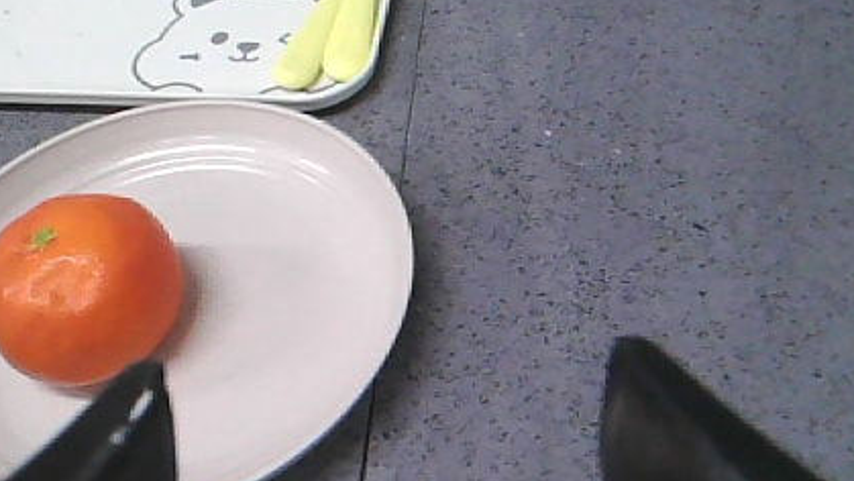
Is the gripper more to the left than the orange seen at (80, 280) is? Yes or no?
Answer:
No
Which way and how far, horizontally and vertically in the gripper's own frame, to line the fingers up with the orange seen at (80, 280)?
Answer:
107mm left, 92mm down
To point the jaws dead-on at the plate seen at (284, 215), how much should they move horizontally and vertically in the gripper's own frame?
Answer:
45mm left, 104mm down
